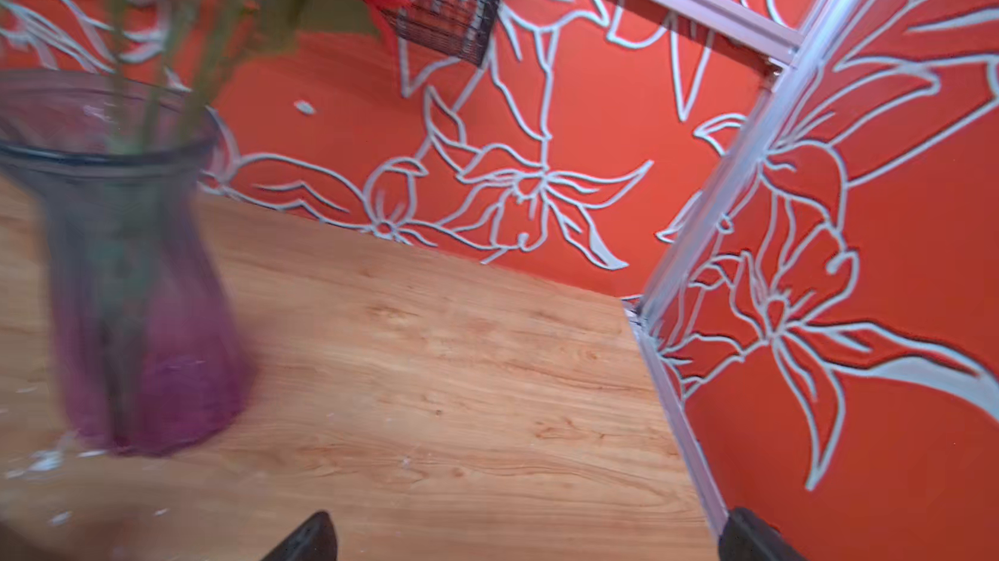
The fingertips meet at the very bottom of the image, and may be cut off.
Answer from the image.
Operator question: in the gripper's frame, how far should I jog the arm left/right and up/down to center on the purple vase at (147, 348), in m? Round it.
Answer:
0.25 m left, 0.05 m down
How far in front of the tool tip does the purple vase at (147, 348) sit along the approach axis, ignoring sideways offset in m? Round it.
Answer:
~0.15 m
